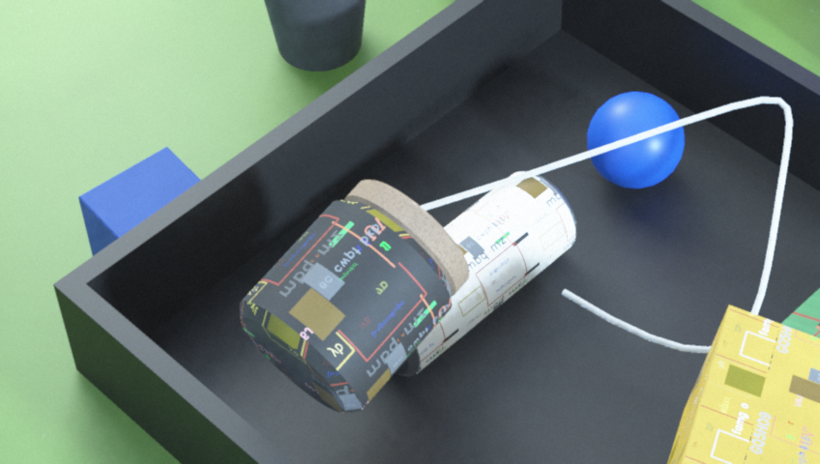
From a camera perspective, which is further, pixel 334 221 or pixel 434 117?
pixel 434 117

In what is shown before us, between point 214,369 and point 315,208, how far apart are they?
0.128 metres

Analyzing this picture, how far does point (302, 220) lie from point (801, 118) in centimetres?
29.7

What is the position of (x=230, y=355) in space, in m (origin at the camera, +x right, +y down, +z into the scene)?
(-0.100, 0.069, 1.034)

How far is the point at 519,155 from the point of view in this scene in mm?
1128

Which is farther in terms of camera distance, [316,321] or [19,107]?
[19,107]

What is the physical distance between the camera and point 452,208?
1.101 m

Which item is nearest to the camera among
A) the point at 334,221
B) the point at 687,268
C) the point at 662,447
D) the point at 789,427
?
the point at 789,427

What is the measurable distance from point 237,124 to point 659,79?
264 mm

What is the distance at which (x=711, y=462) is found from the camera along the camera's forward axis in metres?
0.830

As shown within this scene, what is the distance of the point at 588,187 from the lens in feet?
3.639

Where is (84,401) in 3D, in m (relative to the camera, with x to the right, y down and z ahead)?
(-0.178, 0.093, 1.020)

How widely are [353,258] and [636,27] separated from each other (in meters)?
0.317

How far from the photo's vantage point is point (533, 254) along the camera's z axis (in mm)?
1028

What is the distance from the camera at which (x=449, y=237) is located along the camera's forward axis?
3.037 ft

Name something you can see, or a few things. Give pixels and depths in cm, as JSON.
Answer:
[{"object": "jar", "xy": [355, 296], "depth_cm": 90.3}]

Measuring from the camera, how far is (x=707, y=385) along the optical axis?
0.868 meters

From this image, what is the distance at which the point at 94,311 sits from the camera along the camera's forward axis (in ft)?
3.165
